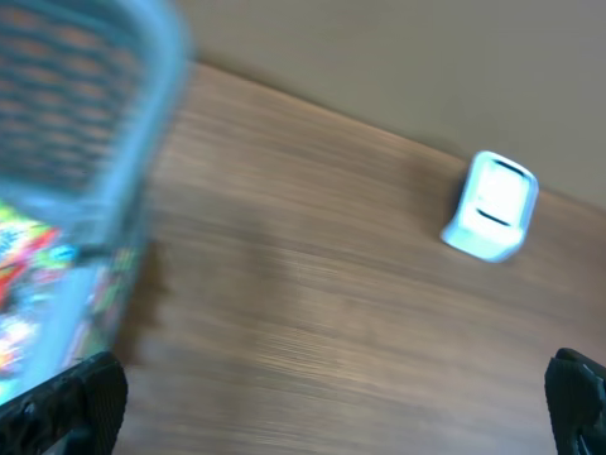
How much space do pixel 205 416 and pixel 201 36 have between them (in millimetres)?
477

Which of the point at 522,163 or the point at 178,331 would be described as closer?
the point at 178,331

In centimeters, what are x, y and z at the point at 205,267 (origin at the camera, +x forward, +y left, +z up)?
(47.9, 11.0, -4.5)

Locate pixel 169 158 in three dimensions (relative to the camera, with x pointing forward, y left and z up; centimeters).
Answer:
(52.9, 16.6, 8.6)

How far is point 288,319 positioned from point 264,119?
0.29 m

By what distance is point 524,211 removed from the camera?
1.747ft

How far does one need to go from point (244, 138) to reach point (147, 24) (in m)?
0.34

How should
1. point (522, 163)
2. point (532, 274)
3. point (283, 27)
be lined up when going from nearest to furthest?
point (283, 27), point (532, 274), point (522, 163)

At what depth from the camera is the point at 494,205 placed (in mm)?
526

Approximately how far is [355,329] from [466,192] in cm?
23.5

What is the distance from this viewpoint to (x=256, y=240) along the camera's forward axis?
0.51 metres

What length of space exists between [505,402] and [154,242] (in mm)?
465

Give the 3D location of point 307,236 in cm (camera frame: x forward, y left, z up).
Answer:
(52.5, -0.7, -1.2)

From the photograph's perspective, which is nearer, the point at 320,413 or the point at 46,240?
the point at 46,240

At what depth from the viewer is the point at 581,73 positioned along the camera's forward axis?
0.47 m

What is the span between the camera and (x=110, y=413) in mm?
92

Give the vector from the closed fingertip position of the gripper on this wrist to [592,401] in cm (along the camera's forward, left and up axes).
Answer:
(-2.2, -4.8, 0.1)

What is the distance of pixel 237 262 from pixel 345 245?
0.454 ft

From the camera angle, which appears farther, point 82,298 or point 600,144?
point 600,144

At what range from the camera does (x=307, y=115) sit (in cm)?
61.0

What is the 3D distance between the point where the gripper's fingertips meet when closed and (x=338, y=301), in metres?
0.41

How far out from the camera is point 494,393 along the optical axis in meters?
0.49

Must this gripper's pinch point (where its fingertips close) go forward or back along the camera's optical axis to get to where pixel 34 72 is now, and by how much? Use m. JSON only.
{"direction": "forward", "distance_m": 0.218}

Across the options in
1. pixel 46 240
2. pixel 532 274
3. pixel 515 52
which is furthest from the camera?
pixel 532 274

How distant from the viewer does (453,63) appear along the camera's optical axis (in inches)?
20.05

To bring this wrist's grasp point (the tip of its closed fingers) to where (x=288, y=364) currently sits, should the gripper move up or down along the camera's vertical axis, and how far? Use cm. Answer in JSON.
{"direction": "down", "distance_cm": 11.6}

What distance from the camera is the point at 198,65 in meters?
0.60
